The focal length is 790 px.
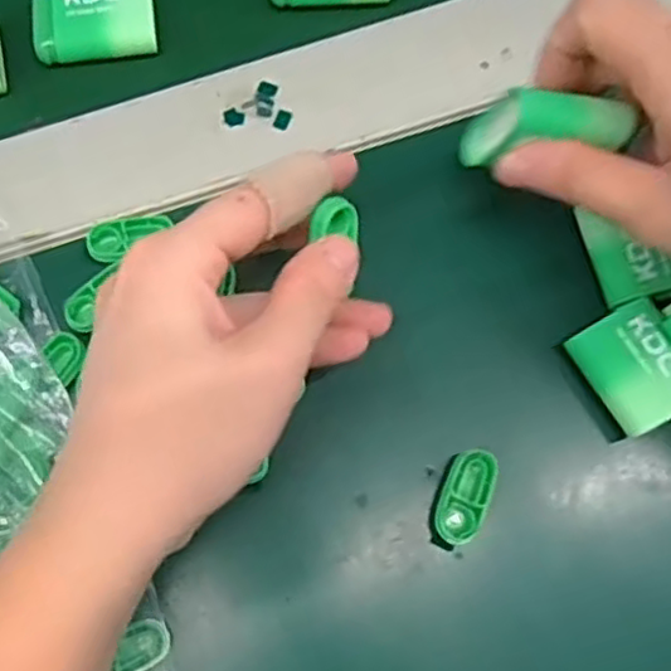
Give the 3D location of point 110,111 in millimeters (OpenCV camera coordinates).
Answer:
(-94, -91, 320)

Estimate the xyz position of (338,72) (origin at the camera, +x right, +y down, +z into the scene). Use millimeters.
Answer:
(-2, -107, 338)

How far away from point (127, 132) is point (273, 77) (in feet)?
0.210

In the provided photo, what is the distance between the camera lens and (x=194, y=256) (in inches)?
8.46

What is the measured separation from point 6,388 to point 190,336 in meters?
0.081

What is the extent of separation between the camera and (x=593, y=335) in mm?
305

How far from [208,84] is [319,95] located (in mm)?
45

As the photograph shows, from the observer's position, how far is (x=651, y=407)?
298 millimetres

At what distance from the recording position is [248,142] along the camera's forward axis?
0.326 m

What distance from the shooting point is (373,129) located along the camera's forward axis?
1.090 ft

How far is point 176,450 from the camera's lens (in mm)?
198

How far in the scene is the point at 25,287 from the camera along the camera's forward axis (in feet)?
0.956

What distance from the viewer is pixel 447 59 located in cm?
34.5

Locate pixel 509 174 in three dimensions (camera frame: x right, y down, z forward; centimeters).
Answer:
(5.6, -5.3, 28.5)

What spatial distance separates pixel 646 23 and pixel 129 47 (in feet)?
0.634

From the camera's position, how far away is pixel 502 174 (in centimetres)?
28.6

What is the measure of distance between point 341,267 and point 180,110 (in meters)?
0.129
